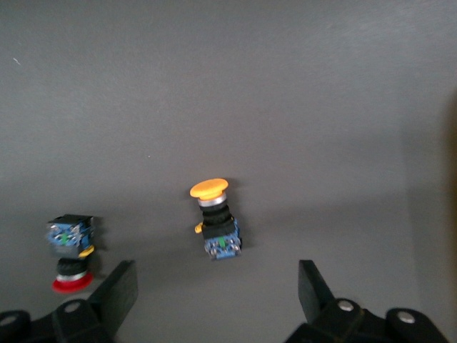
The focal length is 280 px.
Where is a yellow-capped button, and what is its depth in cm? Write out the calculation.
Location: (208, 189)
Endpoints: (191, 194), (228, 184)
Apparent span = √((228 - 191)² + (194 - 184)²) = 38 px
True span ≈ 3.8 cm
Depth = focal length · true span / apparent span = 280 · 3.8 / 38 = 28.0 cm
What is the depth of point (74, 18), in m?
0.268
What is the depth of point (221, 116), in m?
0.282
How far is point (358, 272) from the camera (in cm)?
31.0
